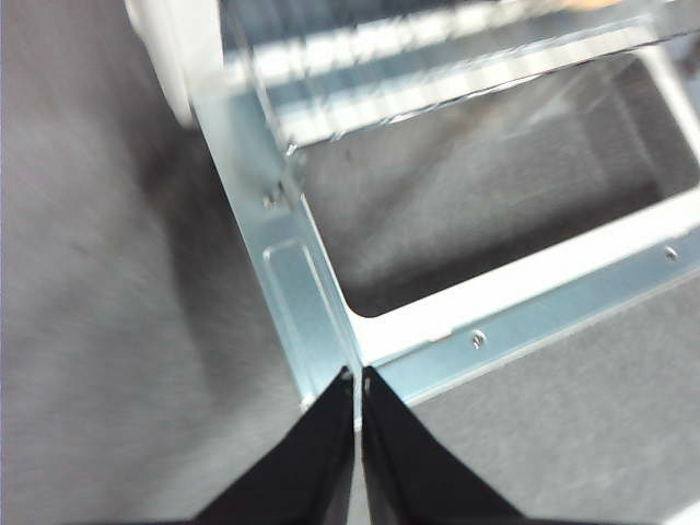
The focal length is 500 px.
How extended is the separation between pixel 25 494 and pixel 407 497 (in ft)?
0.71

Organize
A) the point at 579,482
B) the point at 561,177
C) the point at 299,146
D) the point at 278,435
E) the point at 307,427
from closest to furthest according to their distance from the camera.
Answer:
the point at 307,427 → the point at 299,146 → the point at 278,435 → the point at 579,482 → the point at 561,177

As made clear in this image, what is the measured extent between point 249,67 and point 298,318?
111 mm

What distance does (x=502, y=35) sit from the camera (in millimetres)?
265

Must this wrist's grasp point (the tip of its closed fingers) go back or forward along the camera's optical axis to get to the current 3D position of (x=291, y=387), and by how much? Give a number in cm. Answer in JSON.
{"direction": "forward", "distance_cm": 12.3}

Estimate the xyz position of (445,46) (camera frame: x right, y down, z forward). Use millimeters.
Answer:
(45, -111, 255)

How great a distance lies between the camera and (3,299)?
0.23 m

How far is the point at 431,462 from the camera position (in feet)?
0.26

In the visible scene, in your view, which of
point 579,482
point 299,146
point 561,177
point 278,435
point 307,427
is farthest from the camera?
point 561,177

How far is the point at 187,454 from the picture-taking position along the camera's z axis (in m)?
0.23

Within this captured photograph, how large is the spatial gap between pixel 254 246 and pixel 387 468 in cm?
14.8

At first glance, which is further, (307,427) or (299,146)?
(299,146)

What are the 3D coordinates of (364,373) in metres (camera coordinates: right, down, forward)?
(0.001, 0.025, 0.114)

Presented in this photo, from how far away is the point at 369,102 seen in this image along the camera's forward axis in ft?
0.77

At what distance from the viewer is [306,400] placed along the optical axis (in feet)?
0.67

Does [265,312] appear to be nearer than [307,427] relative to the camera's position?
No

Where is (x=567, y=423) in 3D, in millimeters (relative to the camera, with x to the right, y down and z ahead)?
(116, 90, 278)

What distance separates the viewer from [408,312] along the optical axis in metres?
0.23

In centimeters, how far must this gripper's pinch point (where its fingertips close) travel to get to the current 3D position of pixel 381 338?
9.8

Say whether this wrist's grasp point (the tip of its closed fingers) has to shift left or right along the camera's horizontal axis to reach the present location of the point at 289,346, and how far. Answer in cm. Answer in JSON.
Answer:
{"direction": "left", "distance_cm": 3.0}

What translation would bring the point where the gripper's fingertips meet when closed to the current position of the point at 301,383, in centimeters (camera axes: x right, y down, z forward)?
(-2.4, 2.0, 8.1)

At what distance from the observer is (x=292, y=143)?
221 mm

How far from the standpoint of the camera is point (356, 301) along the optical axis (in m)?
0.26

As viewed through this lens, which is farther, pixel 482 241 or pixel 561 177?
pixel 561 177

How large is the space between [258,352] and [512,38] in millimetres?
211

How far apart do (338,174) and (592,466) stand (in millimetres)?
214

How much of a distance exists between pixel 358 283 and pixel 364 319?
0.140 ft
